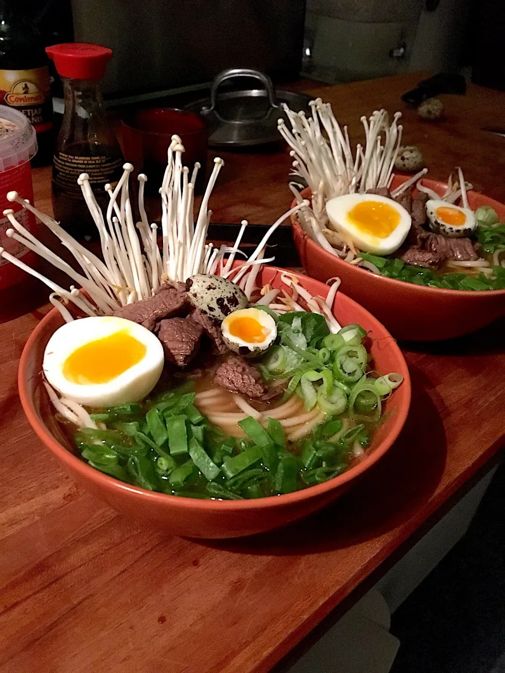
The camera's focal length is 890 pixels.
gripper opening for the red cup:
6.9 centimetres
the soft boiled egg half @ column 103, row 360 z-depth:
43.5 centimetres
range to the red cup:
65.1 centimetres
